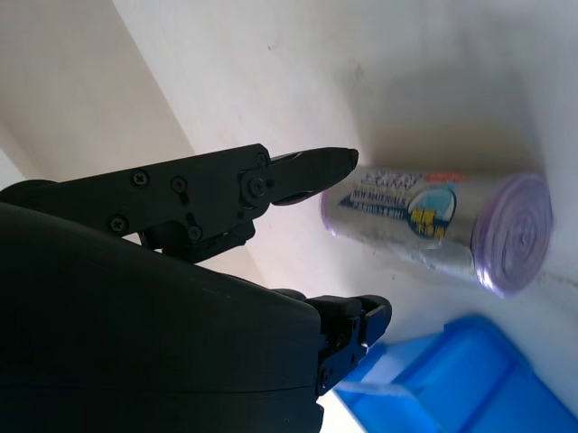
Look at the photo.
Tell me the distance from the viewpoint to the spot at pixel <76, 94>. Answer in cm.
It's 63.9 centimeters away.
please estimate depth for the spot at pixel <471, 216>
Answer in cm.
It's roughly 13.7 centimeters from the lens.
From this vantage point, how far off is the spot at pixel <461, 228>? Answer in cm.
Maybe 14.0 centimeters.
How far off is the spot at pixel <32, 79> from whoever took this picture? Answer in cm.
Estimated at 60.2 centimeters.
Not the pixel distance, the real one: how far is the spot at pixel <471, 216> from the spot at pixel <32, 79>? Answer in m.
Roughly 0.737 meters.
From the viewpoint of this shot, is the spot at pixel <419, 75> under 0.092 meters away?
No.
